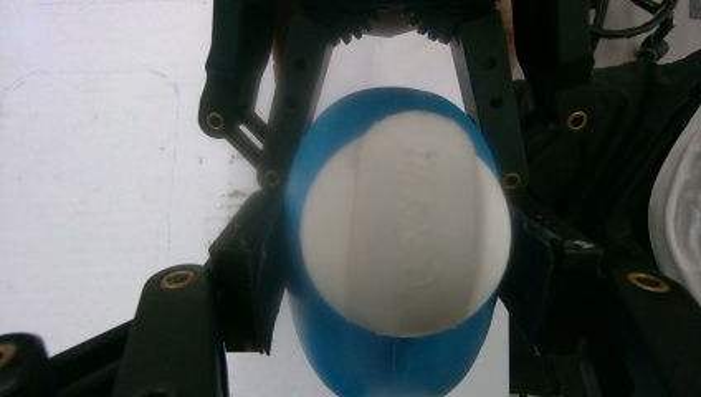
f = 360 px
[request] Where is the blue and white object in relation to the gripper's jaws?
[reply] The blue and white object is between the gripper's two jaws.
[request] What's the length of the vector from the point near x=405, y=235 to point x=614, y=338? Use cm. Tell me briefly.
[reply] 4.1 centimeters
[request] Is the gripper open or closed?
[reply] Partly open, around an object
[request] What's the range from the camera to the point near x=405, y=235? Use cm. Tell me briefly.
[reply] Approximately 6.7 centimeters.
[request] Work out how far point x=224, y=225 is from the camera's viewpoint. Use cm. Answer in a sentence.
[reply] It's roughly 32.2 centimeters from the lens.
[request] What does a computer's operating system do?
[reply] It manages the computer's hardware and lets other programs run on it.
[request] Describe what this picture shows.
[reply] A black robotic gripper has its jaws on either side of a rounded blue object with a white end, above a white surface with dark cloth to the right.
